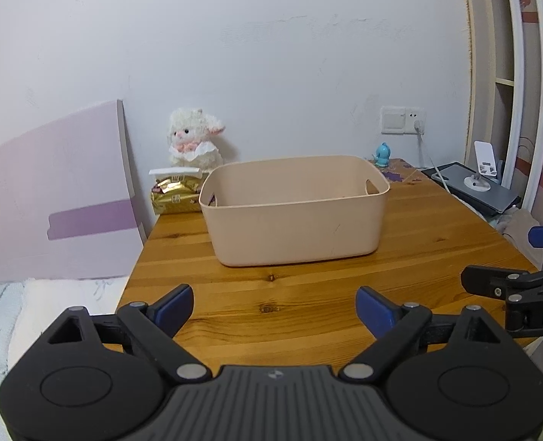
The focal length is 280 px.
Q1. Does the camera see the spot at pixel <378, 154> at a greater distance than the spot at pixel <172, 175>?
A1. Yep.

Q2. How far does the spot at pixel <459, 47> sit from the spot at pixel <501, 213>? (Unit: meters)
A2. 0.580

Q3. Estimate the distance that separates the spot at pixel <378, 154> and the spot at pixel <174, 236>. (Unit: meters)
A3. 0.604

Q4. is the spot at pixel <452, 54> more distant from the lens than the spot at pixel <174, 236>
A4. Yep.

